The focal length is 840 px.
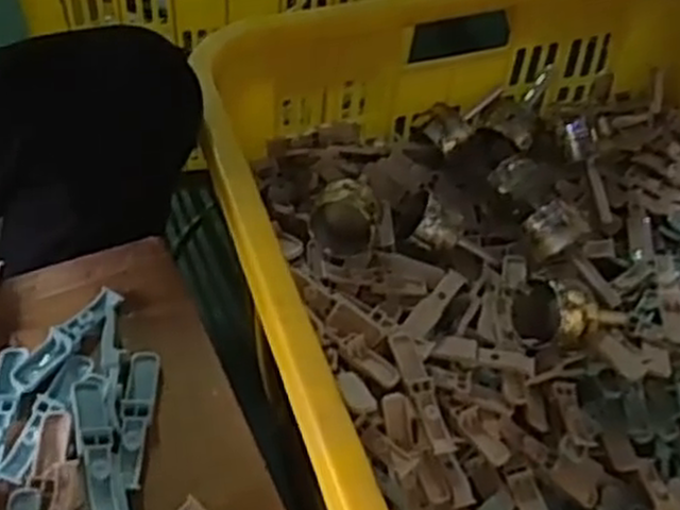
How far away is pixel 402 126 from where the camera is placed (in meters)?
0.91

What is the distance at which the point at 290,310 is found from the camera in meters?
0.55

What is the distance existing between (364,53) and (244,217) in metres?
0.31

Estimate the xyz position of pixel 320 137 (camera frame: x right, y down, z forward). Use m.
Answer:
(-0.023, -0.121, 0.859)

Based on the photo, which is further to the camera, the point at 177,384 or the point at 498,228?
the point at 498,228

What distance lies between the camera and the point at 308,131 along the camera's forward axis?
861mm

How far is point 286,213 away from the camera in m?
0.77

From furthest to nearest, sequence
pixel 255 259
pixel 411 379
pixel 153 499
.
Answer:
pixel 411 379
pixel 255 259
pixel 153 499

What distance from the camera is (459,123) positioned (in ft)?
2.87

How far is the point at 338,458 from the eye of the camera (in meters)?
0.48

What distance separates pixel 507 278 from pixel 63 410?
44.0cm

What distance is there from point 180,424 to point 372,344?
0.21 m

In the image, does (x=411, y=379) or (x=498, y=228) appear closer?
(x=411, y=379)

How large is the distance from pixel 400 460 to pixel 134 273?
0.24m

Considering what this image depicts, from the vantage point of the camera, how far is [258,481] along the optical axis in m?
0.53

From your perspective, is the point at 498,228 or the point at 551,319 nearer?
the point at 551,319

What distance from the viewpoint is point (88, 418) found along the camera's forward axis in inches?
20.66

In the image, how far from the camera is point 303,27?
79.4 cm

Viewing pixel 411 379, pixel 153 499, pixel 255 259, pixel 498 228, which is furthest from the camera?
pixel 498 228

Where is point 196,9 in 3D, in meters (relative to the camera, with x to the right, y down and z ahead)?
(-0.173, -0.294, 0.968)

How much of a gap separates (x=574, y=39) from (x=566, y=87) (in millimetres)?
54

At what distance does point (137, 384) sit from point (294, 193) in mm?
303

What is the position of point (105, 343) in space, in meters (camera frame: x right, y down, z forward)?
(-0.162, 0.061, 0.567)
